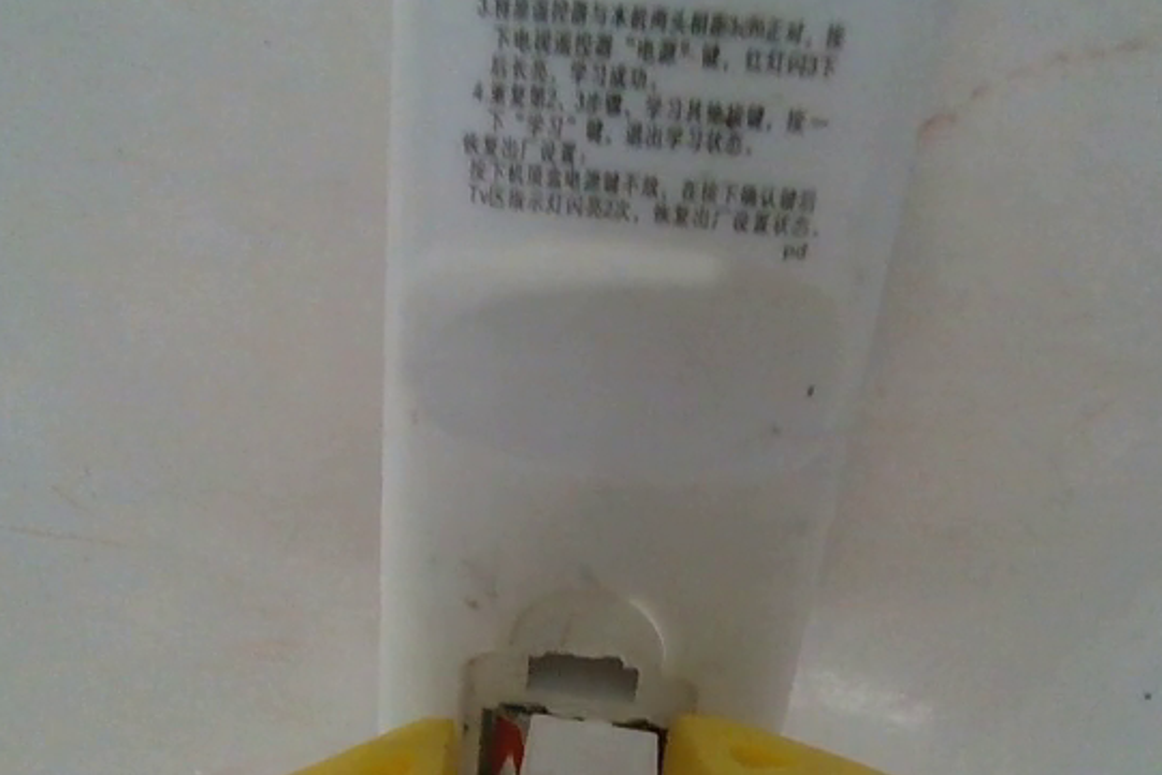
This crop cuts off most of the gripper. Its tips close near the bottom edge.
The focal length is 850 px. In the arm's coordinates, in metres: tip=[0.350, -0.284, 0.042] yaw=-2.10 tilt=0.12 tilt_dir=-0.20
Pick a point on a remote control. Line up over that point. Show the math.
Remote control: at (647, 303)
Where the gripper would land: (575, 766)
Offset right in the image ≈ 0.007 m
Offset up in the image ≈ 0.051 m
Image right, in the arm's axes = (cos(yaw), sin(yaw)) = (cos(-2.10), sin(-2.10)) = (-0.505, -0.863)
Image up, in the arm's axes = (-sin(yaw), cos(yaw)) = (0.863, -0.505)
Move = offset right · image right + offset up · image up = 0.007 · (-0.505, -0.863) + 0.051 · (0.863, -0.505) = (0.040, -0.032) m
New position = tip + move = (0.350, -0.284) + (0.040, -0.032) = (0.390, -0.316) m
Length of the move = √(0.040² + (-0.032)²) = 0.051 m
Lined up before the move (within 0.02 m)? 0.051 ≥ 0.02, so no
